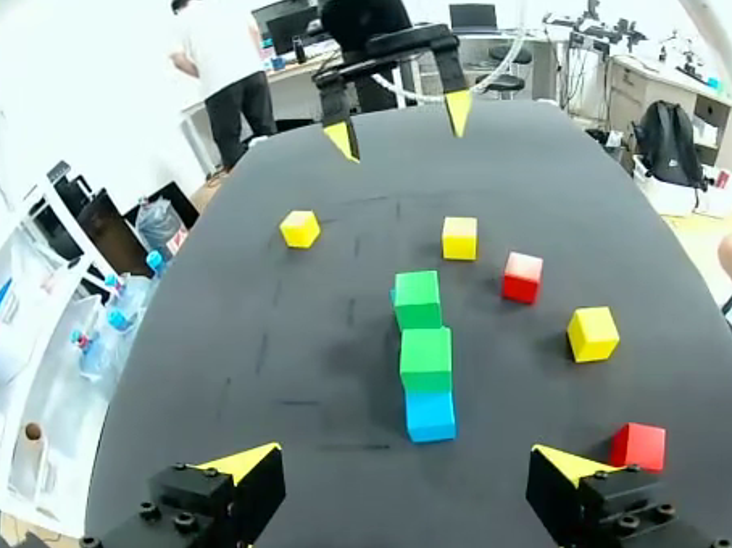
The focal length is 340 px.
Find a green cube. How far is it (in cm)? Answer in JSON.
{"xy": [426, 355], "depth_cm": 19.8}
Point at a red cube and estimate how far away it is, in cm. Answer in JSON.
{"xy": [523, 271], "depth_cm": 26.2}
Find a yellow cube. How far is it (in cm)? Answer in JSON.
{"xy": [590, 331], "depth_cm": 22.1}
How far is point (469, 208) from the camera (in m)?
0.370
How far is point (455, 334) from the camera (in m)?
0.274
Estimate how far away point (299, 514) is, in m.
0.204
